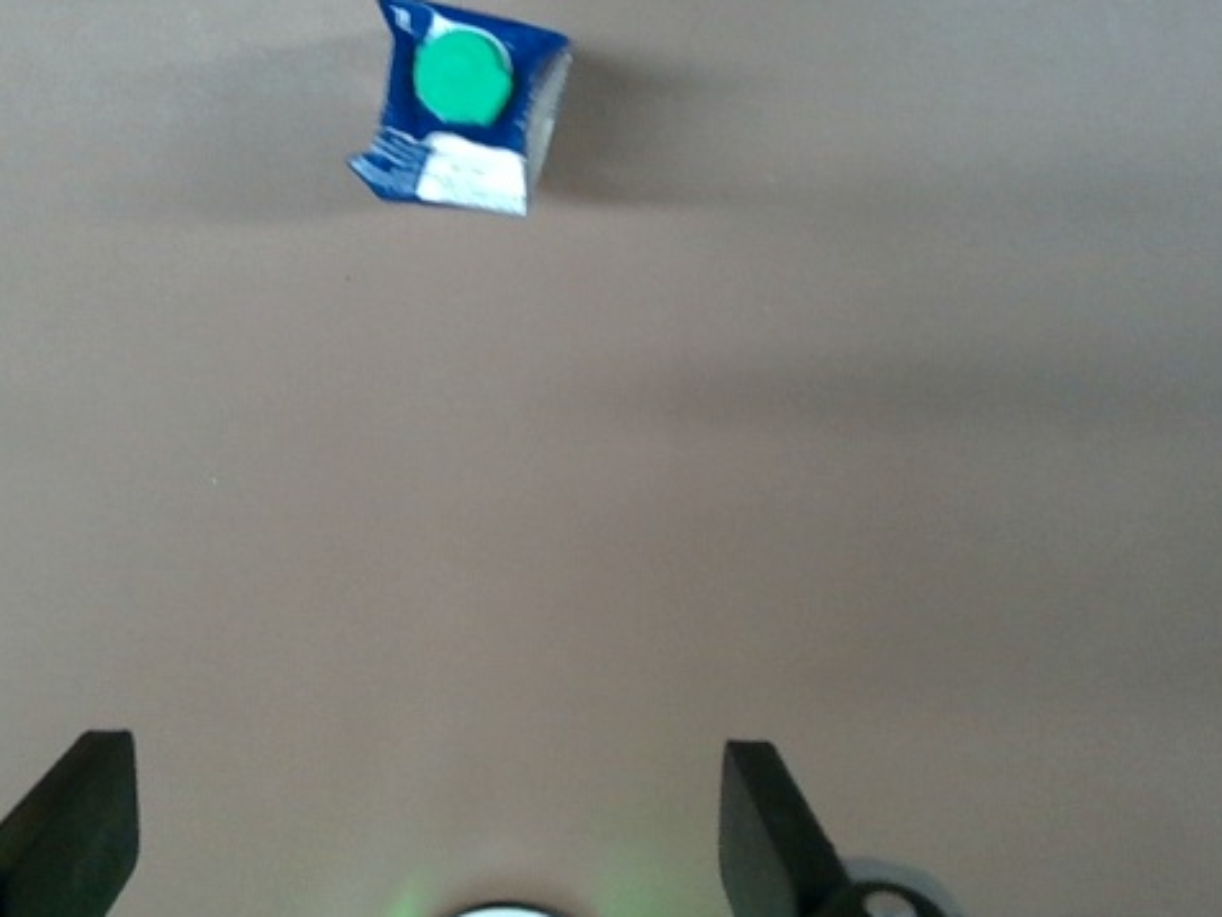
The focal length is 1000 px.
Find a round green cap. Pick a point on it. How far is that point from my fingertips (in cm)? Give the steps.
Where the fingertips would meet: pixel (430, 795), depth ≈ 16.4 cm
Round green cap: pixel (465, 73), depth ≈ 34.0 cm
Forward = object depth − fingertip depth = 34.0 − 16.4 = 17.6 cm
Right of the fingertips ≈ 0.1 cm
Down from the fingertips ≈ -18.1 cm
Total distance = √(forward² + right² + down²) = √(17.6² + 0.1² + (-18.1)²) = 25.2 cm
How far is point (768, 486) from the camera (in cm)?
60.2
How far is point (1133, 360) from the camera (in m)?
0.566
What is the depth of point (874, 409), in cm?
58.3
